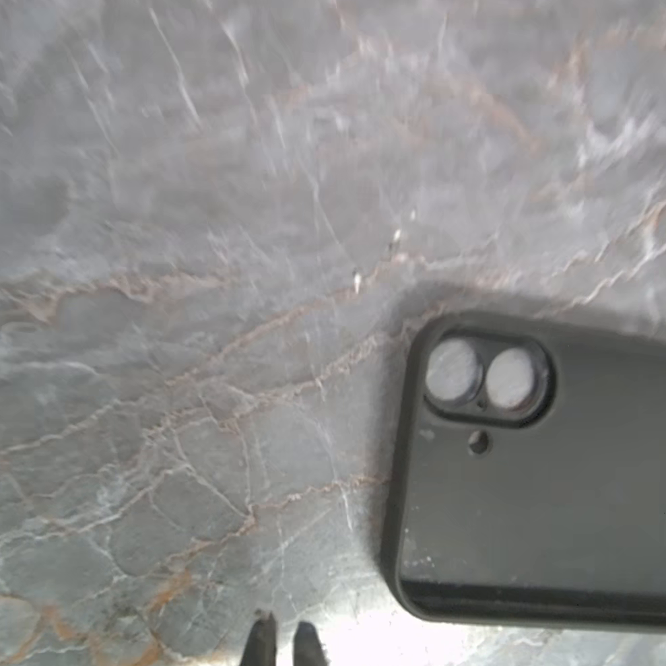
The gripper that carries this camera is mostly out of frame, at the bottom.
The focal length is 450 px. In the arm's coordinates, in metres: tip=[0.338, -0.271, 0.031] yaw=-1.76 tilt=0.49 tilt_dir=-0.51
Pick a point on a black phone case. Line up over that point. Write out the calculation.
Black phone case: pixel (642, 506)
Where the gripper would land: (267, 596)
Offset right in the image ~ 0.110 m
Offset up in the image ~ 0.018 m
Image right, in the arm's axes = (cos(yaw), sin(yaw)) = (cos(-1.76), sin(-1.76)) = (-0.188, -0.982)
Image up, in the arm's axes = (-sin(yaw), cos(yaw)) = (0.982, -0.188)
Move = offset right * image right + offset up * image up = 0.110 * (-0.188, -0.982) + 0.018 * (0.982, -0.188) = (-0.003, -0.111) m
Target = tip + move = (0.338, -0.271) + (-0.003, -0.111) = (0.335, -0.382) m
Distance to move = sqrt((-0.003)**2 + (-0.111)**2) = 0.111 m
Lined up before the move (within 0.02 m)? 0.111 >= 0.02, so no
